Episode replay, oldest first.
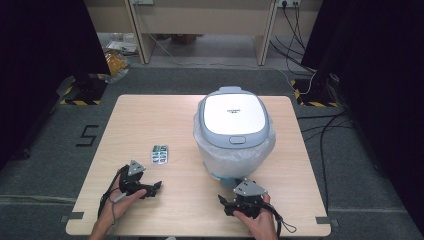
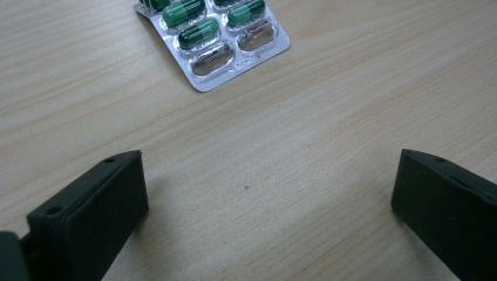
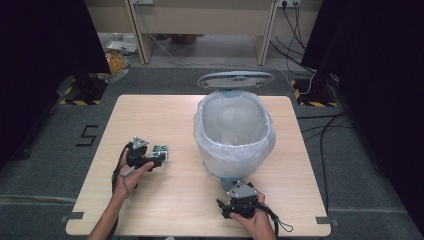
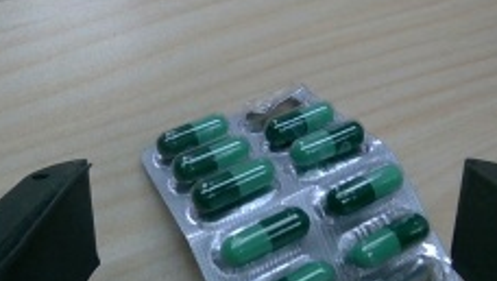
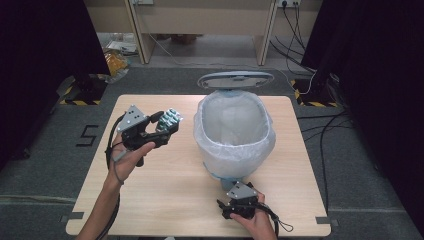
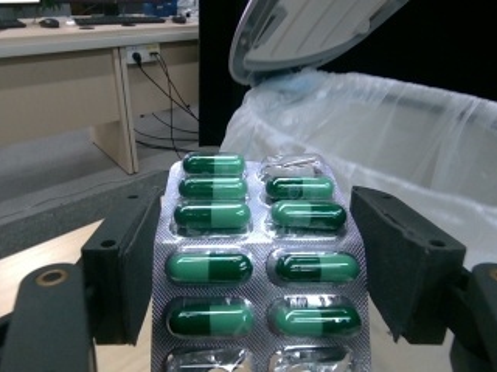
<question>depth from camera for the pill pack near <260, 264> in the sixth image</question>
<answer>The depth is 0.086 meters.</answer>
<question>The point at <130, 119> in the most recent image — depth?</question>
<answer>Close to 1.577 meters.</answer>
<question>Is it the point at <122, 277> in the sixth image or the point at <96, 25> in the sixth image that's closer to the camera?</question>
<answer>Looks like the point at <122, 277> in the sixth image.</answer>
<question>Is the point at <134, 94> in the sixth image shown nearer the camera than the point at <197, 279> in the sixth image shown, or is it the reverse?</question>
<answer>Closer: the point at <197, 279> in the sixth image shown</answer>
